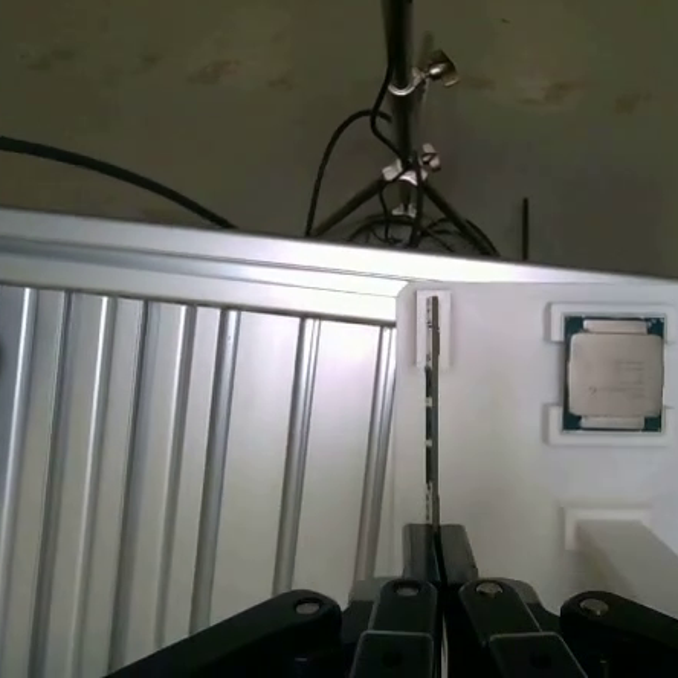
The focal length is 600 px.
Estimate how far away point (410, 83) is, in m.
0.463
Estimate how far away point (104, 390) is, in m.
0.298
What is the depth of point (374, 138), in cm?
115.4
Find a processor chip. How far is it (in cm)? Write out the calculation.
Location: (614, 353)
Endpoints: (612, 429), (614, 317)
Size in the image = sqrt((614 - 612)^2 + (429 - 317)^2) = 112 px
Real size: about 5.1 cm
Depth = focal length * real size / size in the image = 600 * 5.1 / 112 = 27.3 cm
